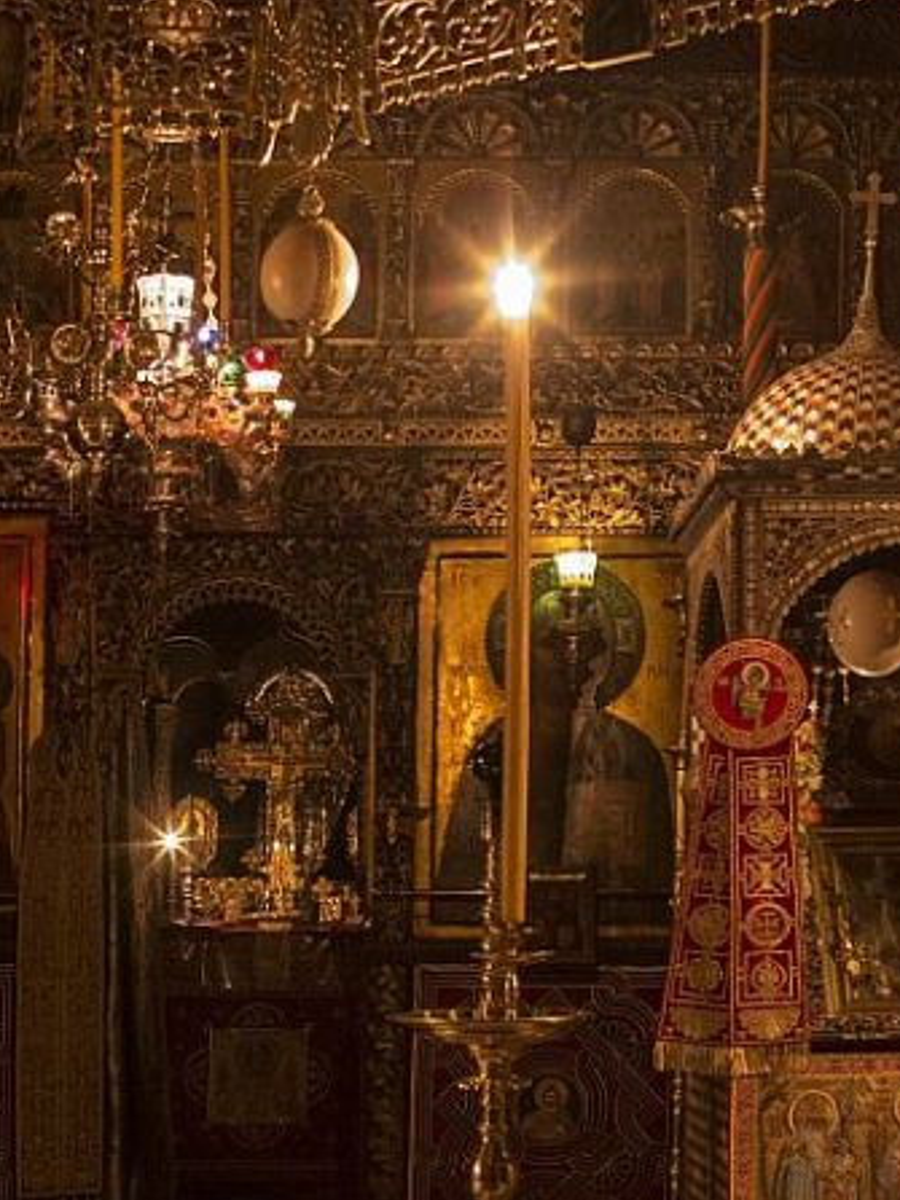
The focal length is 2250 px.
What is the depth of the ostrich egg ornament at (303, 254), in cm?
420.7
